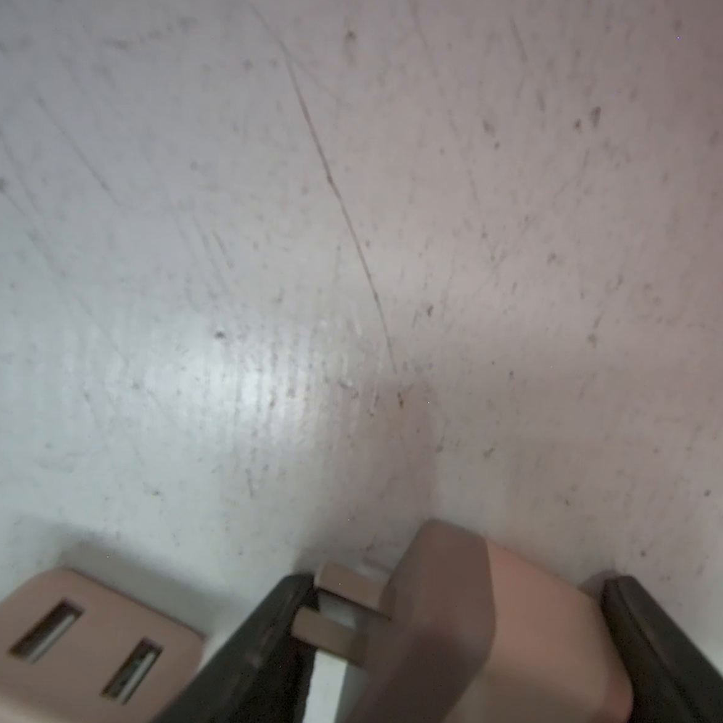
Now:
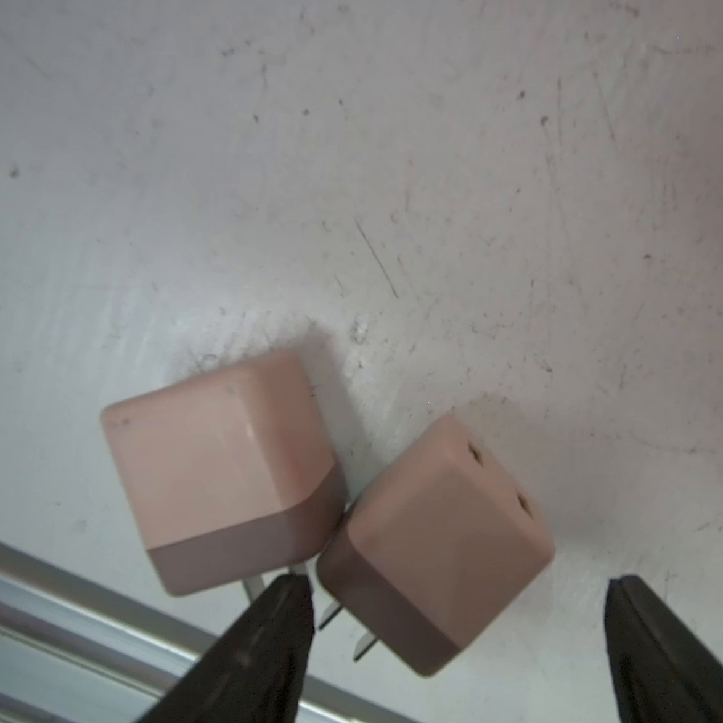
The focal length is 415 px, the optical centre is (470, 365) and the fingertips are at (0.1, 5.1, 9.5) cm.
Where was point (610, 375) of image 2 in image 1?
[234, 485]
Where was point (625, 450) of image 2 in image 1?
[287, 559]
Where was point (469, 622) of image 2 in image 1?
out of view
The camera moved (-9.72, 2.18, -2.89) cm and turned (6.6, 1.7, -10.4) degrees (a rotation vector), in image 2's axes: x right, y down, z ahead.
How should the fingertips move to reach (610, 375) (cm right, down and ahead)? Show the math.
In image 1: (234, 485)
Lens distortion: small
Corrected for the turn = (234, 485) rotated by (-6.6, -1.7, 10.4) degrees = (185, 492)
Disparity in x = 185 - 610 = -425 px
Pixels from centre = 185 - 470 = -285 px
Depth = (focal length * move right - pixels from centre * move ahead) / disparity = (415 * (-9.72) - (-285) * (-2.89)) / (-425) = (-4033.8 - 823.65) / (-425) = -4857.45 / (-425) = 11.4 cm
Right of the camera = (x - centre x) * depth / focal length = (610 - 470) * 11.4 / 415 = 3.8 cm
Down from the camera = (y - centre y) * depth / focal length = (375 - 365) * 11.4 / 415 = 0.3 cm
From the fingertips = (right, down, depth) - fingertips = (3.8, 0.3, 11.4) - (0.1, 5.1, 9.5) = (3.7, -4.8, 1.9) cm
Between the fingers? no
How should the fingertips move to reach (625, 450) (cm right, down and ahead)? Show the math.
In image 1: (287, 559)
Lens distortion: small
Corrected for the turn = (287, 559) rotated by (-6.6, -1.7, 10.4) degrees = (222, 583)
Disparity in x = 222 - 625 = -403 px
Pixels from centre = 222 - 470 = -248 px
Depth = (focal length * move right - pixels from centre * move ahead) / disparity = (415 * (-9.72) - (-248) * (-2.89)) / (-403) = (-4033.8 - 716.72) / (-403) = -4750.52 / (-403) = 11.8 cm
Right of the camera = (x - centre x) * depth / focal length = (625 - 470) * 11.8 / 415 = 4.4 cm
Down from the camera = (y - centre y) * depth / focal length = (450 - 365) * 11.8 / 415 = 2.4 cm
From the fingertips = (right, down, depth) - fingertips = (4.4, 2.4, 11.8) - (0.1, 5.1, 9.5) = (4.3, -2.7, 2.3) cm
Between the fingers? no
